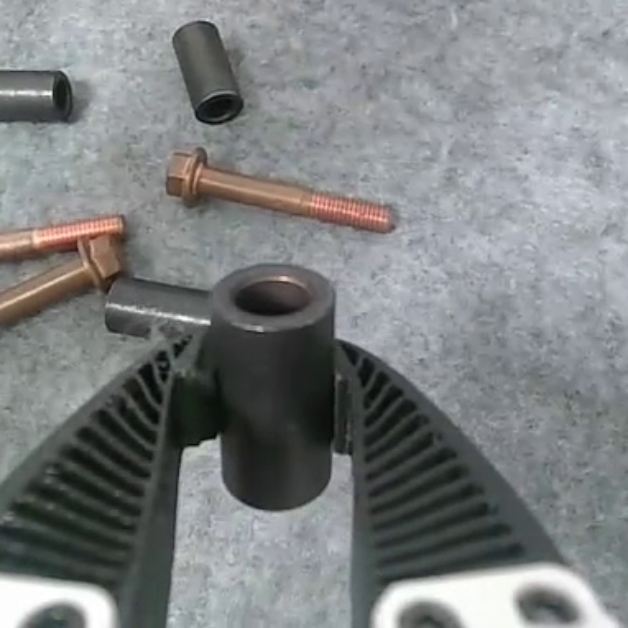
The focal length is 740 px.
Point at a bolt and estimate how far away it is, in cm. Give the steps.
Location: (191, 176)
Endpoints: (166, 173), (366, 201)
Apparent size = √((366 − 166)² + (201 − 173)²) = 202 px
True size ≈ 6.7 cm
Distance from the camera = focal length × true size ÷ apparent size = 740 × 6.7 ÷ 202 = 24.5 cm
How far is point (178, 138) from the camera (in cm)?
26.7
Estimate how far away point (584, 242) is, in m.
0.243
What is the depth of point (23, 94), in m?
0.260
